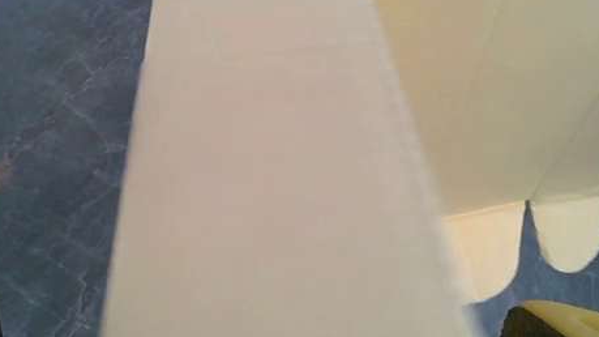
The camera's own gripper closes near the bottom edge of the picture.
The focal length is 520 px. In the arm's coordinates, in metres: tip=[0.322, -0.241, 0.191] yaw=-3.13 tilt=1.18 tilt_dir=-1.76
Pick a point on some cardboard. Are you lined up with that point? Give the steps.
Cardboard: at (283, 304)
Where the gripper would land if lowered straight down: (253, 323)
Offset right in the image ~ -0.012 m (measured parallel to the ground, though from here the point appears right of the landing spot)
Offset up in the image ~ -0.011 m (measured parallel to the ground, though from here the point appears above the landing spot)
Image right, in the arm's axes = (cos(yaw), sin(yaw)) = (cos(-3.13), sin(-3.13)) = (-1.000, -0.012)
Image up, in the arm's axes = (-sin(yaw), cos(yaw)) = (0.012, -1.000)
Move = offset right * image right + offset up * image up = -0.012 * (-1.000, -0.012) + (-0.011) * (0.012, -1.000) = (0.012, 0.011) m
Goal = tip + move = (0.322, -0.241) + (0.012, 0.011) = (0.334, -0.230) m
Distance to move = sqrt(0.012**2 + 0.011**2) = 0.016 m
Lined up (within 0.02 m)? 0.016 < 0.02, so yes
